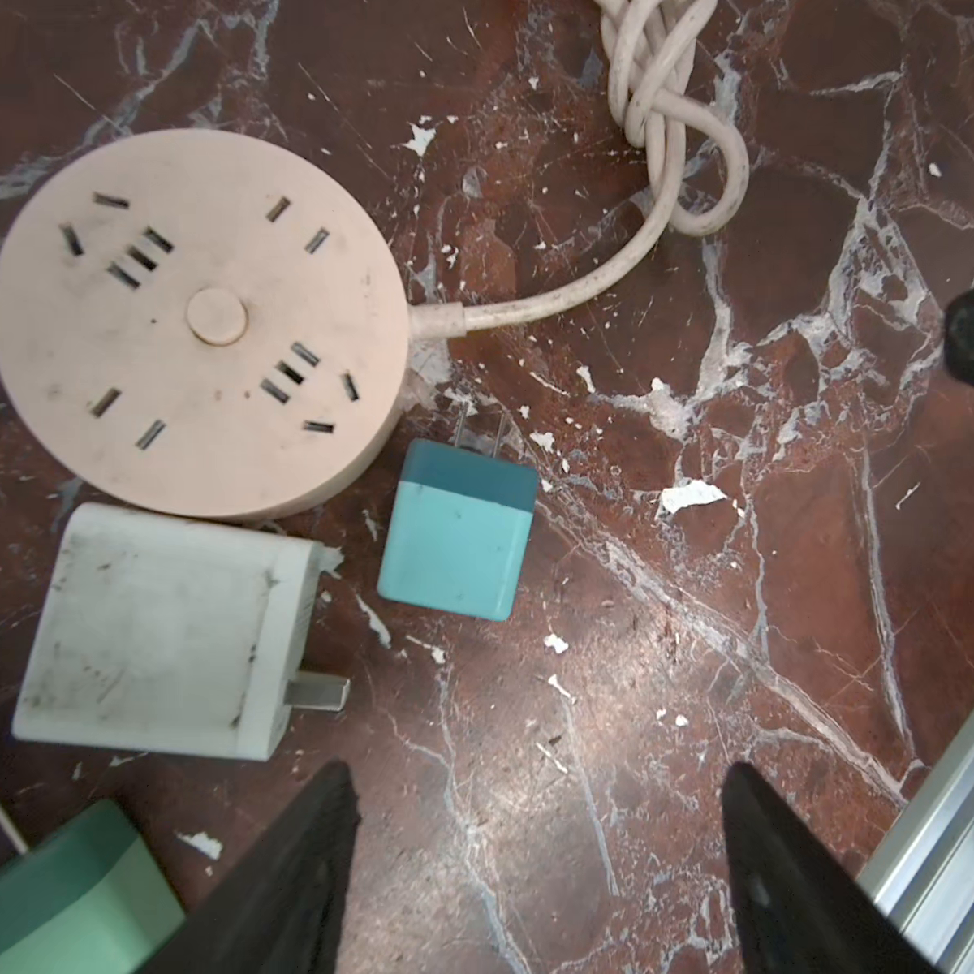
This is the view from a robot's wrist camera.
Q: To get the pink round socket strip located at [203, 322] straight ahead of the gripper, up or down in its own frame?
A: up
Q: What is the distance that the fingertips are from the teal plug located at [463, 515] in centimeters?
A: 8.4 cm
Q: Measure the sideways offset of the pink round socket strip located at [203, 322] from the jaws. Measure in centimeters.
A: left: 8.9 cm
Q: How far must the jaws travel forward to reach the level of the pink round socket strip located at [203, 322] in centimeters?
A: 8.9 cm
